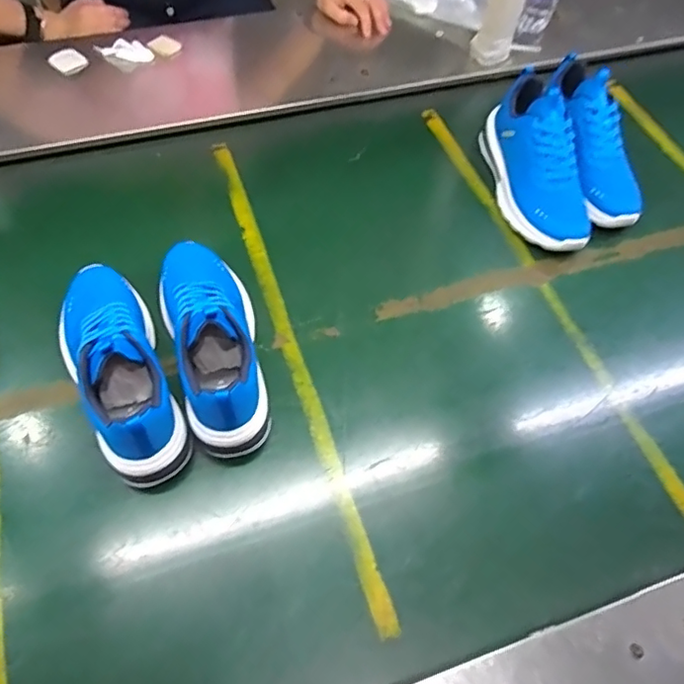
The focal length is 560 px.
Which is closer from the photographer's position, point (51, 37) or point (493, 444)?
point (493, 444)

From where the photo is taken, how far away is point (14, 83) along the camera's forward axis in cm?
90.3

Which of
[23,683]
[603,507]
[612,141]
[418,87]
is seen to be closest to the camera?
[23,683]

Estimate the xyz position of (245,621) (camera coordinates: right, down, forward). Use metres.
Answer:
(-0.092, 0.265, 0.529)

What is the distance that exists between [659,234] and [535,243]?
0.195m

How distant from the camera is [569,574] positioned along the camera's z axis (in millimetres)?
556

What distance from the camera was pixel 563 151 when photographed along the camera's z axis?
761mm

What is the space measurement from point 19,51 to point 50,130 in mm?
127

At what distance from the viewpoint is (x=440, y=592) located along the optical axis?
547 millimetres

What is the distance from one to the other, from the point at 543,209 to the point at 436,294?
18.3 cm

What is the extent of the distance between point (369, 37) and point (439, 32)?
128mm

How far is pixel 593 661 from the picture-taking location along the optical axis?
0.516m

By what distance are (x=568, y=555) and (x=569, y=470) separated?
9.3 centimetres

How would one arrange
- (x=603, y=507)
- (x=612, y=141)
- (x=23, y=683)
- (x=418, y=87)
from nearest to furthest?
(x=23, y=683) → (x=603, y=507) → (x=612, y=141) → (x=418, y=87)

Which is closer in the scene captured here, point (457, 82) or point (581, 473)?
point (581, 473)

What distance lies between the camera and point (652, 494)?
618 mm

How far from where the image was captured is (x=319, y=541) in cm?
56.5

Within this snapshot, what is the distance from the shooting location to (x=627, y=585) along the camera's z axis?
0.552 m

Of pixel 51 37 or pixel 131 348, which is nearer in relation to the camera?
pixel 131 348

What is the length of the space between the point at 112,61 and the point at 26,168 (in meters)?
0.253

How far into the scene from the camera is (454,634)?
51.8 cm

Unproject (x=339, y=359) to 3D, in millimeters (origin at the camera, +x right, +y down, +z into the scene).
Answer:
(-3, 21, 674)

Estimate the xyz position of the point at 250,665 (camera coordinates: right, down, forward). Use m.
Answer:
(-0.083, 0.295, 0.508)
